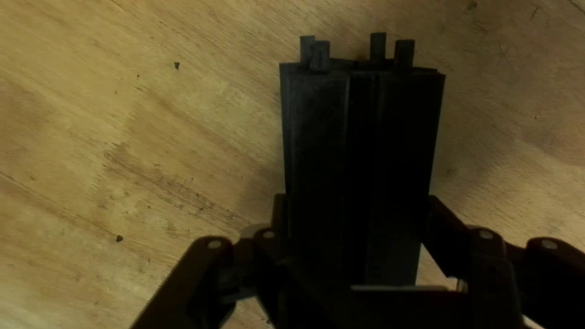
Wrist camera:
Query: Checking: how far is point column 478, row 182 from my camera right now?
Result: 9 inches
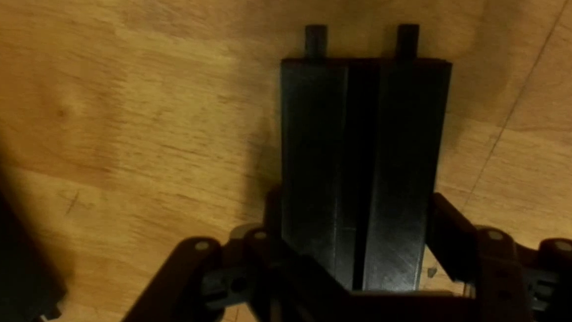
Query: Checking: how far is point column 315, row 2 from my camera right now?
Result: 6 inches
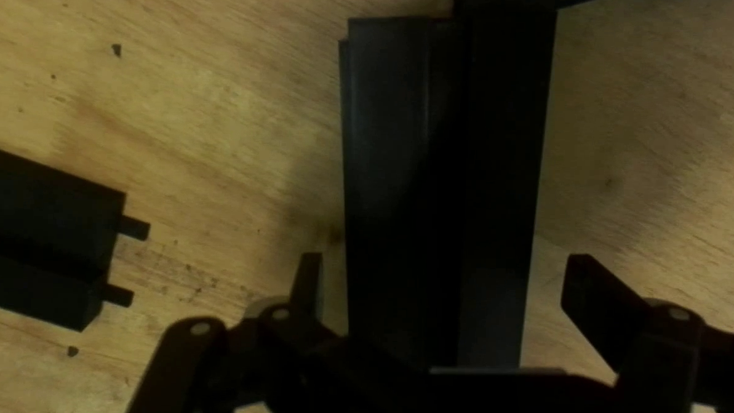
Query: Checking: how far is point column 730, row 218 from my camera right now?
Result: 8 inches
